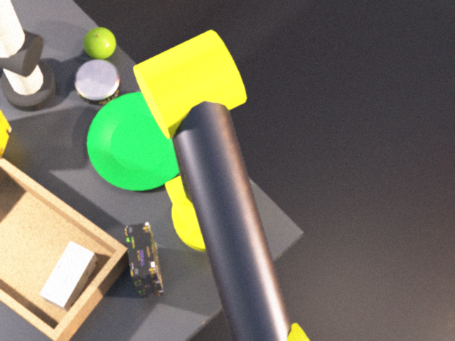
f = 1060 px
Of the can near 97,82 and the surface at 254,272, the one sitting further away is the can near 97,82.
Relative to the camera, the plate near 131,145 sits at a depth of 6.5 ft.
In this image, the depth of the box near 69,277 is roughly 6.1 ft.
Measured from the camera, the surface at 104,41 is 6.6 ft away.
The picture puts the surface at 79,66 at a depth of 6.7 ft.
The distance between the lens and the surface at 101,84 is 6.5 ft.
